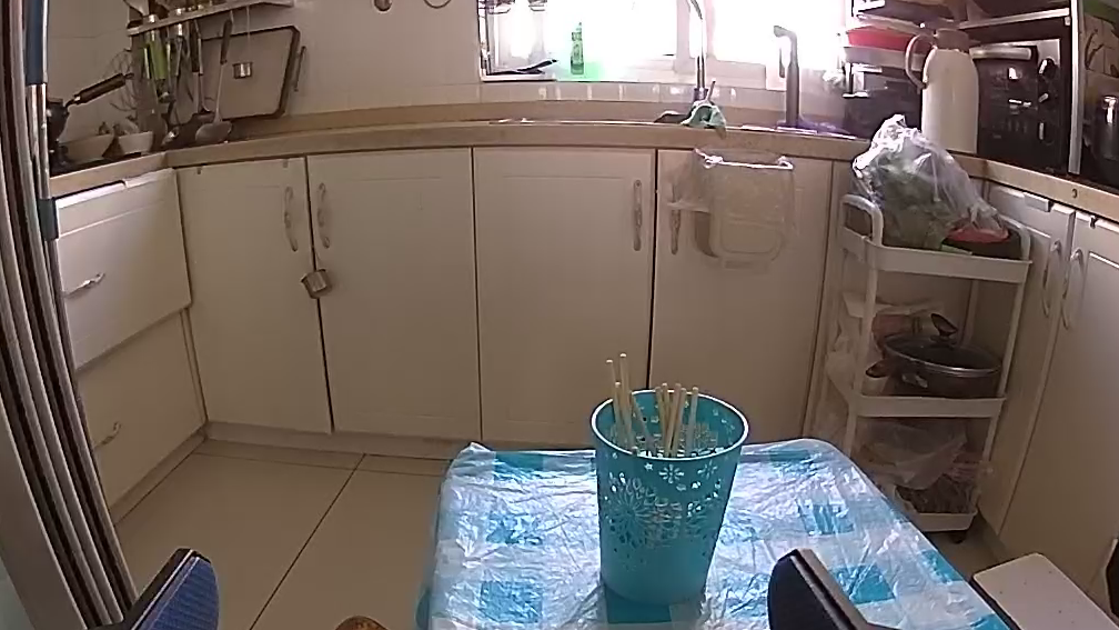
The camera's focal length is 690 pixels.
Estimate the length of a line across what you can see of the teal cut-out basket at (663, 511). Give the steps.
True size: about 10.7 cm
Opposite edges: (599, 504), (729, 499)
Apparent size = sqrt((729 - 599)^2 + (504 - 499)^2) = 130 px
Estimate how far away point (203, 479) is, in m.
1.548
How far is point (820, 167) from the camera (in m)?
1.213
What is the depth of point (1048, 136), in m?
1.023
